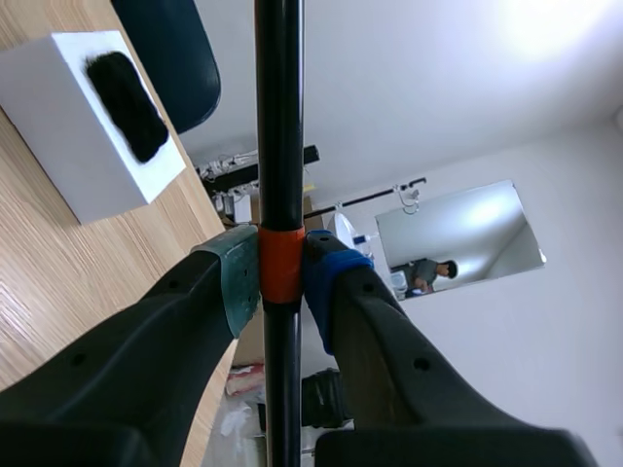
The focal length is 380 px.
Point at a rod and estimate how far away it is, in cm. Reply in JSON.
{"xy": [279, 116], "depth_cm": 9.2}
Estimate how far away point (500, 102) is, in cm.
206.4
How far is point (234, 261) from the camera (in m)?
0.10
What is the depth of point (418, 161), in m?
2.44
